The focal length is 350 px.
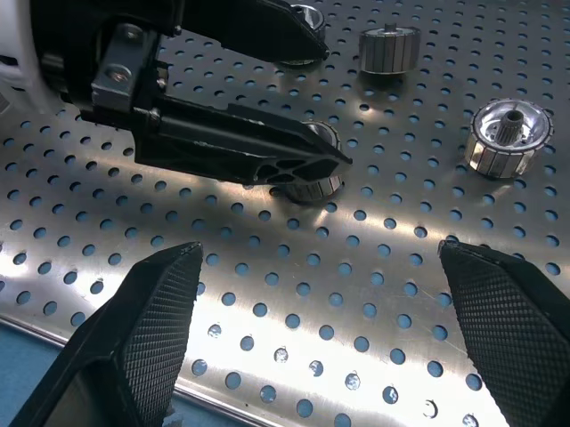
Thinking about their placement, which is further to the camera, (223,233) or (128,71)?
(223,233)

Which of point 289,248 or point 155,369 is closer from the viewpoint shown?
point 155,369

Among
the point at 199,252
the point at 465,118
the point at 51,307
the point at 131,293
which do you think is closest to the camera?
the point at 131,293

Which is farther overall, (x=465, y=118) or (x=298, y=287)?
(x=465, y=118)

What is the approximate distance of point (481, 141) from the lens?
0.623ft

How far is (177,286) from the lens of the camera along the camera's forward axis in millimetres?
82

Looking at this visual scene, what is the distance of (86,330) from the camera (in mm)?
62

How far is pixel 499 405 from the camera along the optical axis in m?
0.074

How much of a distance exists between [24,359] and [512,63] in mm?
344

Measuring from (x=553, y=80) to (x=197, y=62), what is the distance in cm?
25.0

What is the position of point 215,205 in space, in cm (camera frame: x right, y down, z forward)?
(-3.5, -0.4, 19.6)

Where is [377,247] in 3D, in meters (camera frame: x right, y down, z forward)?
(0.050, 0.018, 0.181)

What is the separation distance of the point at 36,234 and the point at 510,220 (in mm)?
257

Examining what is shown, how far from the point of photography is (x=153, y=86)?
0.403 ft

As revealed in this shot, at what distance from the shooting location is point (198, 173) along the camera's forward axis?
5.74 inches

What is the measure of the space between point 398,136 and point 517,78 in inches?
4.06

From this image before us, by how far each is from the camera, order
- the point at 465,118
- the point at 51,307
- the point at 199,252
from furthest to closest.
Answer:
1. the point at 465,118
2. the point at 51,307
3. the point at 199,252

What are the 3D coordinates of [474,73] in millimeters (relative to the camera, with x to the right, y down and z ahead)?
(137, -98, 246)

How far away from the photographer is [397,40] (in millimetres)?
219

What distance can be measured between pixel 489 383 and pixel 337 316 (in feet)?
0.294

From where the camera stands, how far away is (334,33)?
0.274m

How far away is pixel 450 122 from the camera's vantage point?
224mm

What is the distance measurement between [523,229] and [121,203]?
8.67 inches
